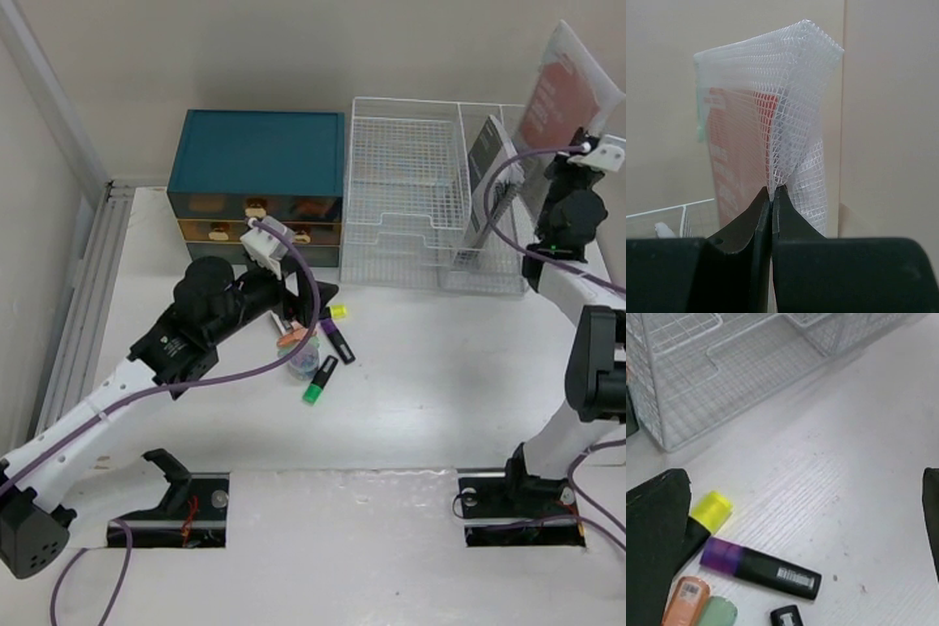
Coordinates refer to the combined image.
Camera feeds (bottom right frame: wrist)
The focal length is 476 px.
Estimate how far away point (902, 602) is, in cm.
42.4
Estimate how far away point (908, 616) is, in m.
0.417
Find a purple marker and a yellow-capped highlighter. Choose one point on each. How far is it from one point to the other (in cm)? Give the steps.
Purple marker: at (759, 568), depth ≈ 40.5 cm
Yellow-capped highlighter: at (711, 513), depth ≈ 42.2 cm
Difference across the image ≈ 6.2 cm
Depth difference = 42.2 − 40.5 = 1.7 cm
Distance = √(difference across the image² + depth difference²) = √(6.2² + 1.7²) = 6.4 cm
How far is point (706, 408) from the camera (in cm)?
49.8
